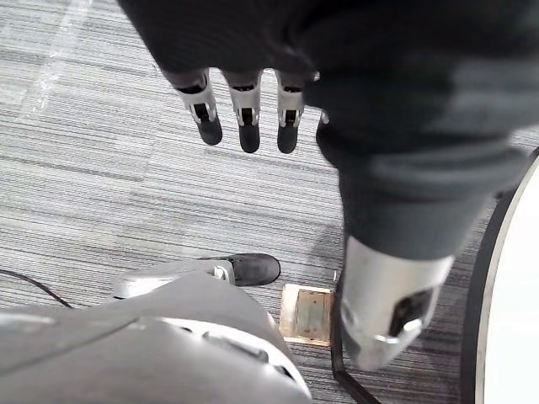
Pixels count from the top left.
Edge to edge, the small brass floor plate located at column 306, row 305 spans 10 centimetres.
